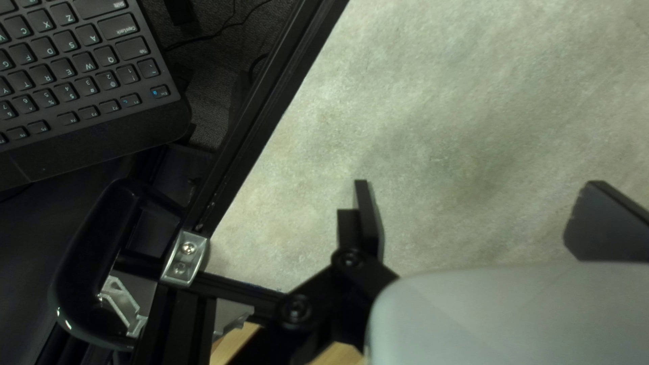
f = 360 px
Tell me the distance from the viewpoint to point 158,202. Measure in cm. Around 35.6cm.
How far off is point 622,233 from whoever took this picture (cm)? Looks like 12.4cm.
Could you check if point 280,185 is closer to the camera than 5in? No.
